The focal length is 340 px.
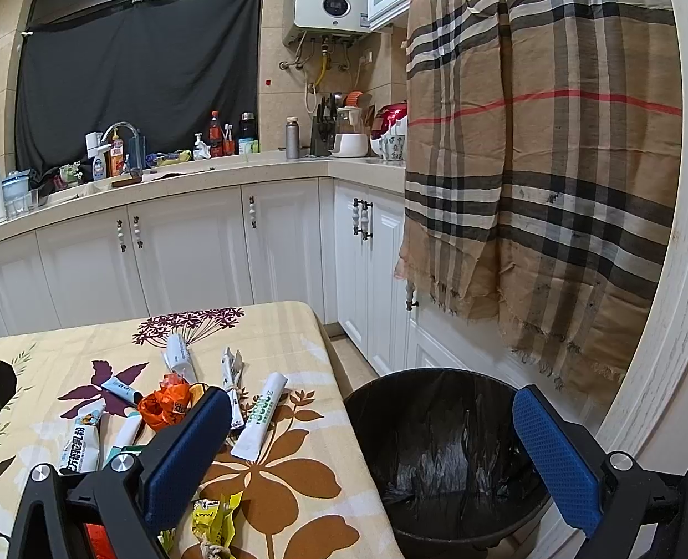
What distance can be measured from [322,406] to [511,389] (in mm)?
268

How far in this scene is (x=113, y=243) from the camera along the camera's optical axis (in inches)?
41.53

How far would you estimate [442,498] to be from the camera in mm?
375

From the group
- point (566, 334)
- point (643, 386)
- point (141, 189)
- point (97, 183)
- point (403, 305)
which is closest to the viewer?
point (643, 386)

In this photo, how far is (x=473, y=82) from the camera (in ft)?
1.414

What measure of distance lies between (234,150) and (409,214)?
1.312 meters

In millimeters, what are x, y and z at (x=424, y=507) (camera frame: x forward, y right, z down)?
(366, 99, 298)

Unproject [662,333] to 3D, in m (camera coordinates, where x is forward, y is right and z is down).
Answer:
(0.129, 0.181, 0.029)

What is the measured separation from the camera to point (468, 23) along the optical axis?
0.397m

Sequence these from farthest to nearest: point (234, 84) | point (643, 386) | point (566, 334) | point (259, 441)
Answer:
point (234, 84) → point (566, 334) → point (259, 441) → point (643, 386)

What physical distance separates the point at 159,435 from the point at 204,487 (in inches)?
7.52

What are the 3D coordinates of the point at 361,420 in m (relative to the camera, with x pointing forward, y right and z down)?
(0.432, 0.022, 0.189)

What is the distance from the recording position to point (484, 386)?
431 mm

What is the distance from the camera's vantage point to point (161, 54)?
4.371 feet

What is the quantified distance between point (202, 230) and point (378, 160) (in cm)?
67.8

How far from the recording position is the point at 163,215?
1100 mm

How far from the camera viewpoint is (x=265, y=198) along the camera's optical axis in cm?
122.0

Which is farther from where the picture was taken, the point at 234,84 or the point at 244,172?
the point at 234,84

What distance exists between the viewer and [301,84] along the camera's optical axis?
157.9cm

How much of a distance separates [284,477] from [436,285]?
0.489 meters

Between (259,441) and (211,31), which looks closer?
(259,441)

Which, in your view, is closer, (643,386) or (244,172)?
(643,386)

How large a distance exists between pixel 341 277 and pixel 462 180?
0.891 meters
